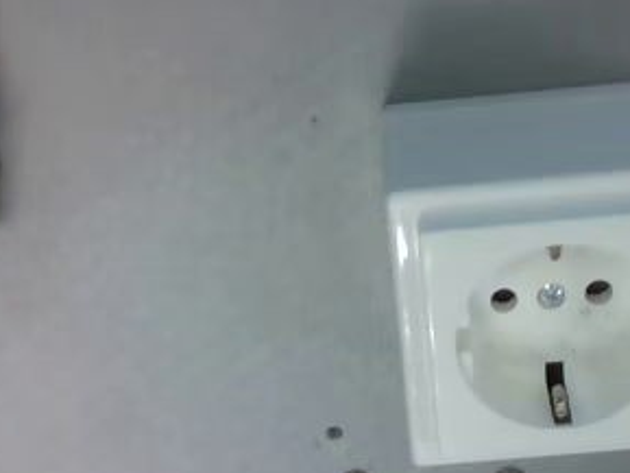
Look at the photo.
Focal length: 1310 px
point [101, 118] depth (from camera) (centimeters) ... 28.6
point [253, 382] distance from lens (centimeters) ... 31.2
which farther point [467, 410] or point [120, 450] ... point [120, 450]
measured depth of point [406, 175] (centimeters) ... 24.6
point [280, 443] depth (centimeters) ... 31.9
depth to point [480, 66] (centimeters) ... 27.6
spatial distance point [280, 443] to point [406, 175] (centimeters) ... 9.9
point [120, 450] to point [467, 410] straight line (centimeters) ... 10.5
